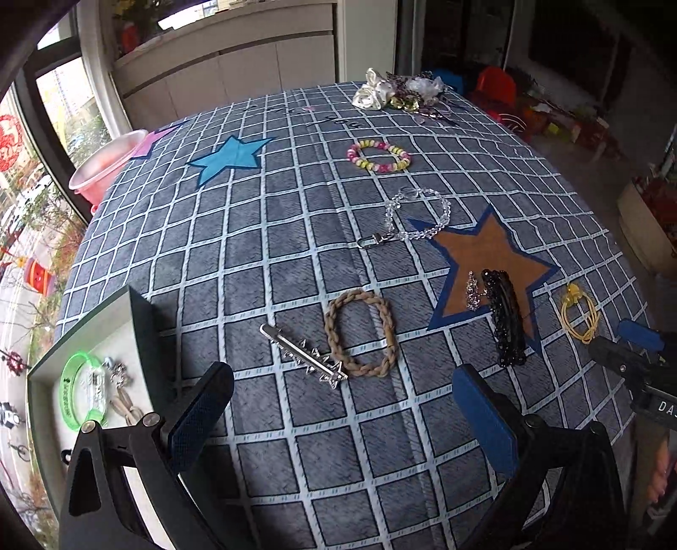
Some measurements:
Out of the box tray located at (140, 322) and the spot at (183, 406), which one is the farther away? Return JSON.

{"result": "box tray located at (140, 322)"}

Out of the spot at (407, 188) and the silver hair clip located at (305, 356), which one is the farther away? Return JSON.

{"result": "spot at (407, 188)"}

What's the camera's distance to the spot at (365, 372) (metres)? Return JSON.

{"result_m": 0.155}

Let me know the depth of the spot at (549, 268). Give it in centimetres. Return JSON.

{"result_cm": 19.8}

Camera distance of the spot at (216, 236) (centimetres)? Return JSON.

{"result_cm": 22.2}

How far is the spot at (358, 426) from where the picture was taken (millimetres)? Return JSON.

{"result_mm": 142}

